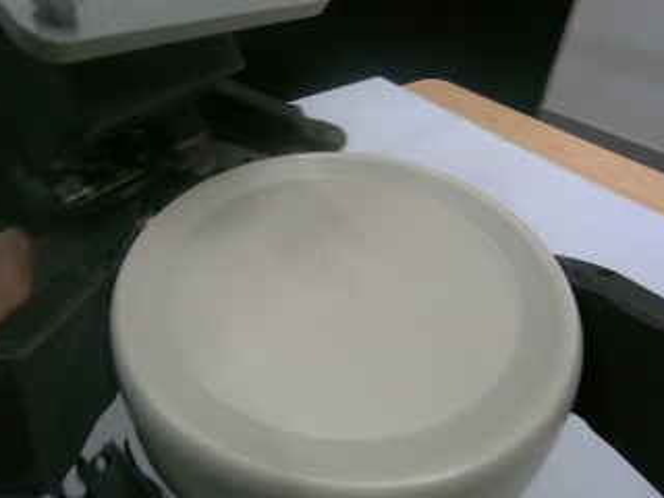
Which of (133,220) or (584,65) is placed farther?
(584,65)

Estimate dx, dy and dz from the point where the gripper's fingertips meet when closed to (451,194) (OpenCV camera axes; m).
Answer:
(0.025, -0.017, -0.021)

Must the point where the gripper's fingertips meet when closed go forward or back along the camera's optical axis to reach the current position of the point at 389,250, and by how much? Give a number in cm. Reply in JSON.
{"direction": "back", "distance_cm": 3.2}

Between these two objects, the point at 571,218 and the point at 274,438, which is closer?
the point at 274,438

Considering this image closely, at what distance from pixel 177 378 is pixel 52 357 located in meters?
0.02

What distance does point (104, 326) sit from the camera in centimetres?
7.2

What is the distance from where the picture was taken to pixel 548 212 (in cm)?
37.3

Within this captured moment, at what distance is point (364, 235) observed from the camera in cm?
8.3

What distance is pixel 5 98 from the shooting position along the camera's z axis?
0.279ft

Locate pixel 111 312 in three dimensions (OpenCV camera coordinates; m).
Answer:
(-0.034, 0.010, 0.067)

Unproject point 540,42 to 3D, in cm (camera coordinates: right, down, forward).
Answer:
(67.4, -67.2, 152.8)

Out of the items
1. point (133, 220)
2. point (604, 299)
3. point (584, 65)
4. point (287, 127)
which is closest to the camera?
point (604, 299)

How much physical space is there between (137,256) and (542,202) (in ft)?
1.22

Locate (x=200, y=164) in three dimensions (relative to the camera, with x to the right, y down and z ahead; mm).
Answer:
(-33, -21, 111)

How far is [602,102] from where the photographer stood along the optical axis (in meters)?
1.64

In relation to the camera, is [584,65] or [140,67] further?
[584,65]

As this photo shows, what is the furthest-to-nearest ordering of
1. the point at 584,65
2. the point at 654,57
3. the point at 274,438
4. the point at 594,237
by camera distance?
the point at 584,65 > the point at 654,57 > the point at 594,237 > the point at 274,438

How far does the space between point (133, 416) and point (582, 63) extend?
1.95 metres

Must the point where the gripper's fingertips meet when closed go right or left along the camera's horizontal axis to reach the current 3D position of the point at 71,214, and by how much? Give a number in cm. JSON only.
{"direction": "left", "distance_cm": 5.5}

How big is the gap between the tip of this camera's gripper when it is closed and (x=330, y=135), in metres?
0.06

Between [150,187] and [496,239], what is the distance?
76mm

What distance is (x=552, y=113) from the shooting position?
5.926 feet

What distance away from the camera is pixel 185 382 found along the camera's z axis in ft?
0.20

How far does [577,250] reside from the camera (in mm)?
339

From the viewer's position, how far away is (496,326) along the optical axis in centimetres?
7.2

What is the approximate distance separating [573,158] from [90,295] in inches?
19.53

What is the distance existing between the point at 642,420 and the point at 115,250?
0.313 feet
